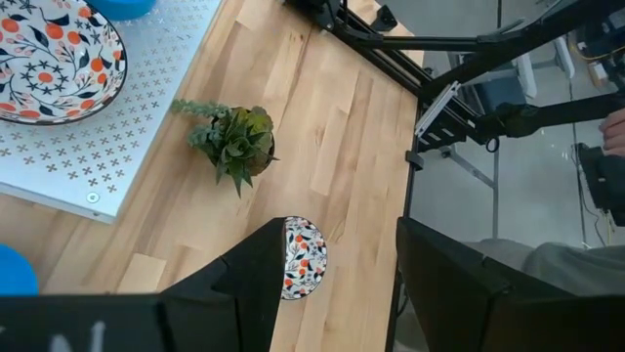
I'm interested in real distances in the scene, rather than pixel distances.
distance from the spot at [359, 268] to the spot at [397, 288] is roughly 0.107m
The estimated depth of the spot at [359, 268] from the camera is 0.607m.
The spot at [262, 252] is at a depth of 0.077m.
The range from the camera to the spot at [91, 105] is 0.275m.
Measured from the camera, the farther of the spot at [204, 240] and the spot at [465, 257] is the spot at [204, 240].
Out of the spot at [397, 288] and the spot at [44, 286], the one further from the camera is the spot at [397, 288].
